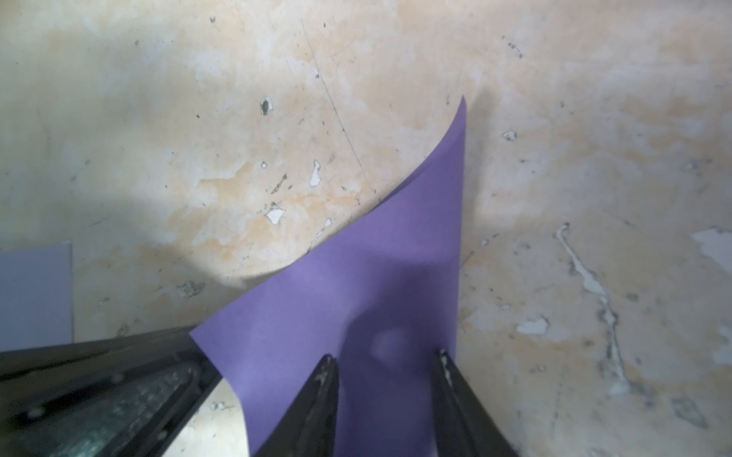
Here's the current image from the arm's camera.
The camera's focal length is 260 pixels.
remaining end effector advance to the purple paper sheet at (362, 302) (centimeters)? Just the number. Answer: 1.4
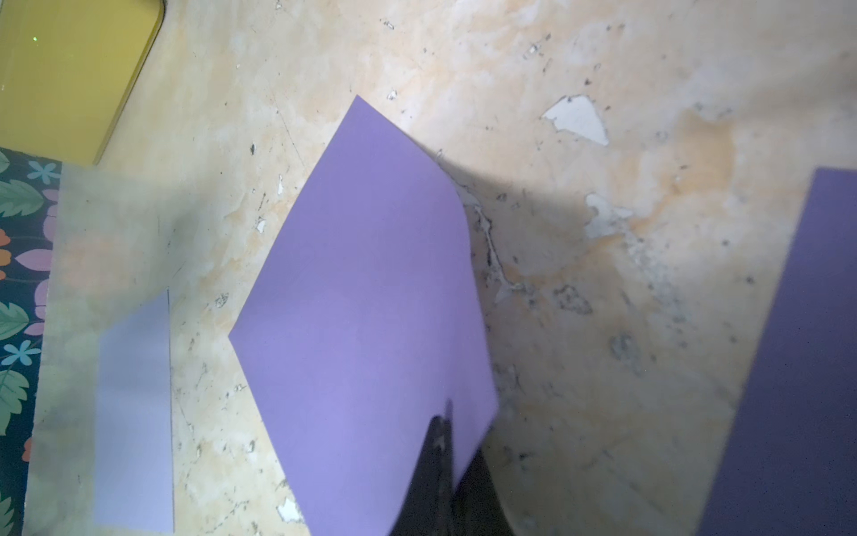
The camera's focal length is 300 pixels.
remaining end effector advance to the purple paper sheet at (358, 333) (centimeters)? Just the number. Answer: 3.1
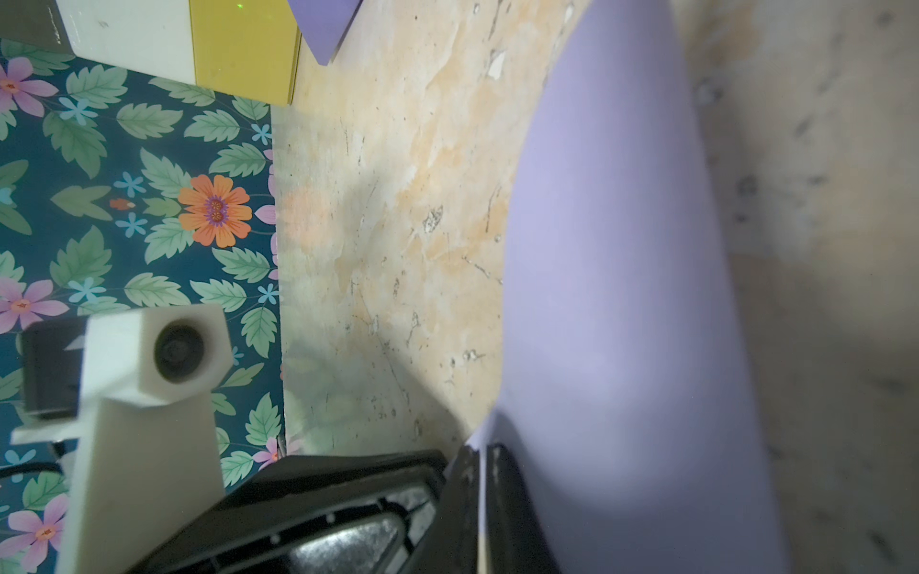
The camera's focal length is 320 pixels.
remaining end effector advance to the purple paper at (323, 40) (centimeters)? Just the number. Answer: 17.4
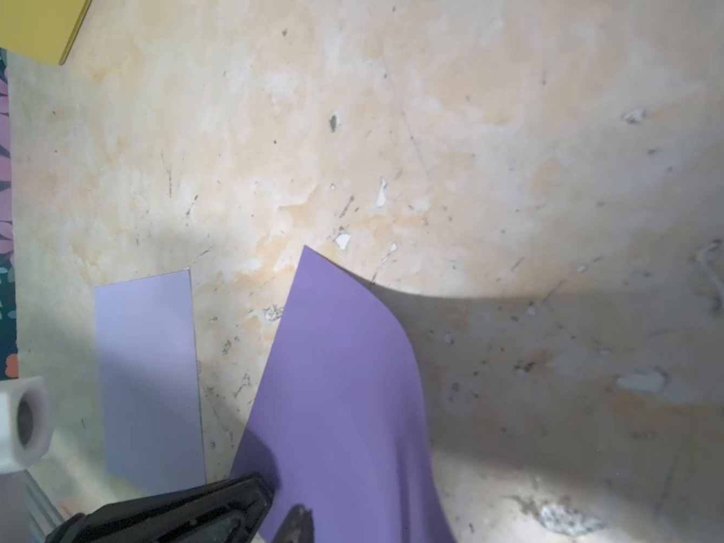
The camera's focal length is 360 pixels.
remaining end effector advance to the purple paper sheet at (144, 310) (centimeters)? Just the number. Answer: 17.1
